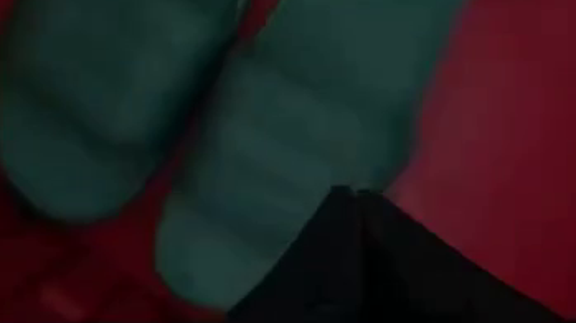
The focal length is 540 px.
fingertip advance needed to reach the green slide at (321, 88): 14.5 cm
